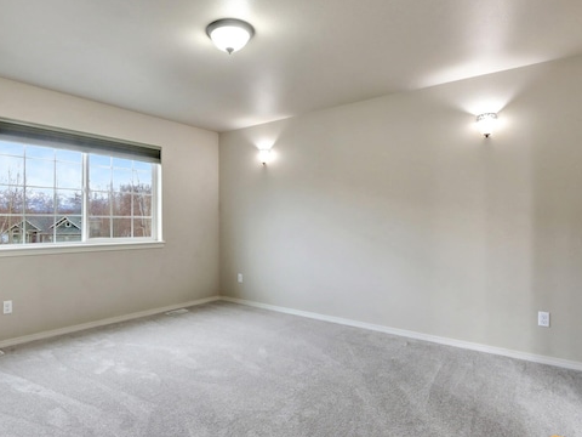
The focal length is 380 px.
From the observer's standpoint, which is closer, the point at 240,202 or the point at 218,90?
the point at 218,90

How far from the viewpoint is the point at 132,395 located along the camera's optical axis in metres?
2.46

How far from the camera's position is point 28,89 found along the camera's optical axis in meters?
3.49

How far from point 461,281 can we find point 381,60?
215 centimetres

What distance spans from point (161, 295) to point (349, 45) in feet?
11.9

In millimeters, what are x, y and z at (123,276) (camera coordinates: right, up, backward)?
(-1991, -681, -4340)

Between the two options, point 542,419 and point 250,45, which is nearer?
point 542,419

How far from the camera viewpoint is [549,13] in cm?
261

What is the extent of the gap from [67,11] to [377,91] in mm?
2893

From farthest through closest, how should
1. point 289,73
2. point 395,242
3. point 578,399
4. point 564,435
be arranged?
1. point 395,242
2. point 289,73
3. point 578,399
4. point 564,435

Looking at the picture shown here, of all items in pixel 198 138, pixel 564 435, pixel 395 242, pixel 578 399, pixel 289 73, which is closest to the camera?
pixel 564 435

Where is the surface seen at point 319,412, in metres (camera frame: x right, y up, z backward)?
(0.16, -1.18, -2.36)

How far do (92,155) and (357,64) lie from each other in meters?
3.03

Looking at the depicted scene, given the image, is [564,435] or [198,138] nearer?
[564,435]

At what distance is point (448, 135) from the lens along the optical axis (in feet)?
12.6

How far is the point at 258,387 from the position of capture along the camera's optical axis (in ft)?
8.74

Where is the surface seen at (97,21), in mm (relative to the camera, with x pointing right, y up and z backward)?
(-1307, 1329, -2446)

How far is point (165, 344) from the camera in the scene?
3500 mm

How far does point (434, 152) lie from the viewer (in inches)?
154

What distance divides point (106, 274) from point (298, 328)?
2.25 meters

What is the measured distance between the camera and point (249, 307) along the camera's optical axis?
509cm

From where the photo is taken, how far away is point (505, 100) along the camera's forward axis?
354cm

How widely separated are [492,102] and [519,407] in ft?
8.16
